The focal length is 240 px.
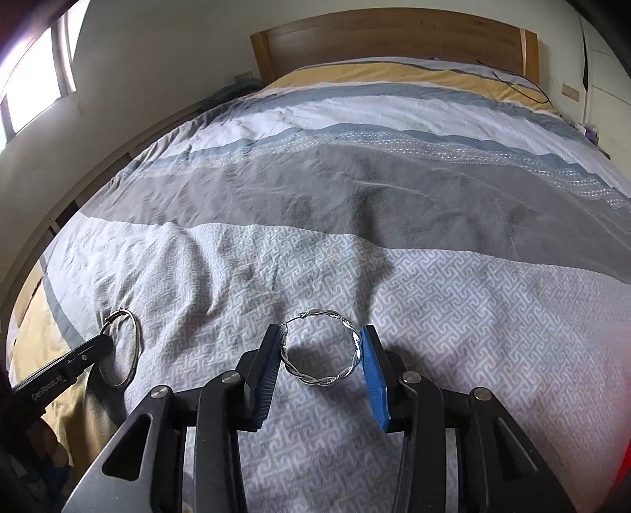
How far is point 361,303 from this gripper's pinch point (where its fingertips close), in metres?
0.03

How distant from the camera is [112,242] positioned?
0.26 metres

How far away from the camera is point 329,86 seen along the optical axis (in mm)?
799

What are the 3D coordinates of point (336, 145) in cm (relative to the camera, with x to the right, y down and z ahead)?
(1.9, -15.9, 28.3)

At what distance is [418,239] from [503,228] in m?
0.08

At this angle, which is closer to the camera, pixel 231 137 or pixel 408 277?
pixel 408 277

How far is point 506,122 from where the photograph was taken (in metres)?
0.35

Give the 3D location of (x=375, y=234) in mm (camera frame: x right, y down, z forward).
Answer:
(38, -25, 168)

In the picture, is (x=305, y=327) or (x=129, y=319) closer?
(x=305, y=327)

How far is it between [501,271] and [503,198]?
9.4 cm

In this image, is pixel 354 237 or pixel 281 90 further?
pixel 281 90

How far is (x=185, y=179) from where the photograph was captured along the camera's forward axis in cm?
34.7

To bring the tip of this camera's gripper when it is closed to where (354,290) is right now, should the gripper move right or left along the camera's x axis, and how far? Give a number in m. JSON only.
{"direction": "right", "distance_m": 0.018}

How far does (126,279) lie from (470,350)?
11.51 inches

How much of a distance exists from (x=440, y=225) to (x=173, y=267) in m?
0.22

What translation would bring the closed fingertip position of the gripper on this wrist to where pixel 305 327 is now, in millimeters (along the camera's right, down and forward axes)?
(-10, -4, 4)

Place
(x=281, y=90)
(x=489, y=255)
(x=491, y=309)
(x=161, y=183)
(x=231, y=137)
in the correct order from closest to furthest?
1. (x=491, y=309)
2. (x=489, y=255)
3. (x=161, y=183)
4. (x=231, y=137)
5. (x=281, y=90)

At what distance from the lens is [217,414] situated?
58mm

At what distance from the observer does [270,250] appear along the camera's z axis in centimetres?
17.6

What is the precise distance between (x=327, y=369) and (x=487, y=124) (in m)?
0.50

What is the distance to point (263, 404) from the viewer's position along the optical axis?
72 millimetres

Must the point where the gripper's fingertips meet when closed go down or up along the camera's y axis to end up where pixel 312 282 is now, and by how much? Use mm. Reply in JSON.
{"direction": "up", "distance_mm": 28}

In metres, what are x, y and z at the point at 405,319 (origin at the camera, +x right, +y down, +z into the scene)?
(0.046, 0.027, 0.126)

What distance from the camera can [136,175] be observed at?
501 millimetres

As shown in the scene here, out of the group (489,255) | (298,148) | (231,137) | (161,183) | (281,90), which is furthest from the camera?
(281,90)

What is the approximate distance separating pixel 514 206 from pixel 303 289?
7.67 inches

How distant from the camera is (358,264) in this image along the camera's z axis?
0.15 m
